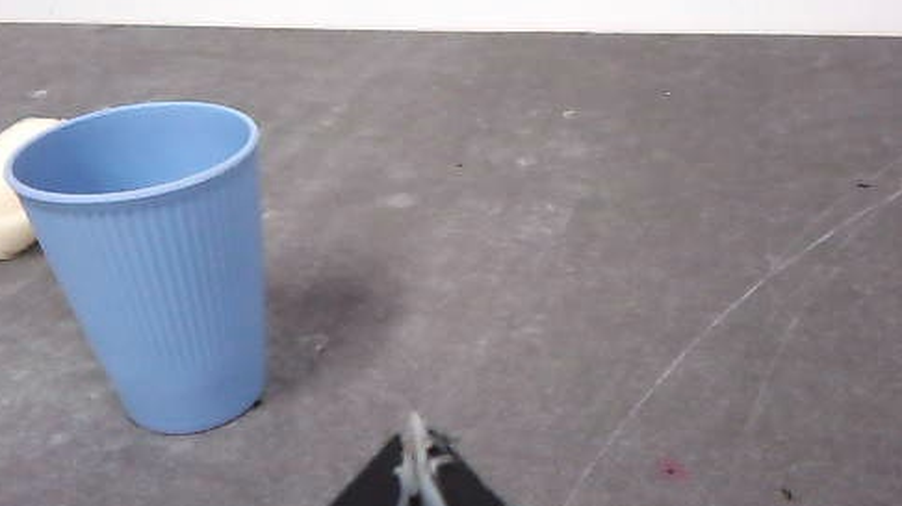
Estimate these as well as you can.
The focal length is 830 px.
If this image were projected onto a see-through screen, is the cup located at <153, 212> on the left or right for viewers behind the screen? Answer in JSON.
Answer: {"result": "right"}
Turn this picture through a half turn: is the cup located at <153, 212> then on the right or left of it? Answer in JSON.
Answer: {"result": "right"}
